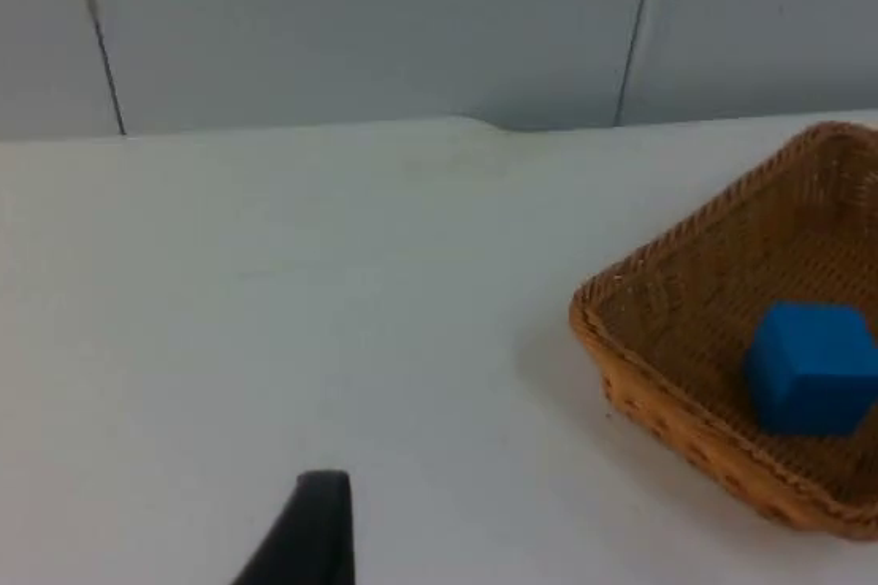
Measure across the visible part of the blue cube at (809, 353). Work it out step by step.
Actual span ≈ 7.2 cm
Edges: (809, 303), (809, 435)
Span in the image = 435 − 303 = 132 px
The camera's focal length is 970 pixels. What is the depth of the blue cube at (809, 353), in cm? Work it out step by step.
Depth = focal length × actual span / span in the image = 970 × 7.2 / 132 = 52.9 cm
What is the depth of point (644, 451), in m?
0.547
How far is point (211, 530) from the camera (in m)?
0.506
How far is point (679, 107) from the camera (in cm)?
80.8
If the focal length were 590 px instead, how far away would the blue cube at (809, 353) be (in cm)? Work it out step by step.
Depth = focal length × actual span / span in the image = 590 × 7.2 / 132 = 32.2 cm
